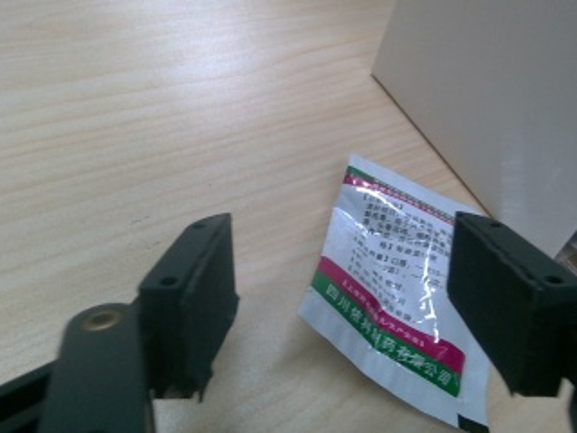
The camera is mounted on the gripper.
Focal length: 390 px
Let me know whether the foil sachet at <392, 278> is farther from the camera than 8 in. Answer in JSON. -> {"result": false}
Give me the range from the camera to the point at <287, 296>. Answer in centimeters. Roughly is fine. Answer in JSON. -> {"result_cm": 13}
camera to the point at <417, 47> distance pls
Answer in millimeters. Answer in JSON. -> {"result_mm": 172}
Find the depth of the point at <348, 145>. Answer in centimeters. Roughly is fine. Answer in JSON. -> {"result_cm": 18}
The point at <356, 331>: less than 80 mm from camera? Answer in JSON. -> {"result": false}
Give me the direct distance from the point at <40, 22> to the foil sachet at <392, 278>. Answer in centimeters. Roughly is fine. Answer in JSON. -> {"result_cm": 20}
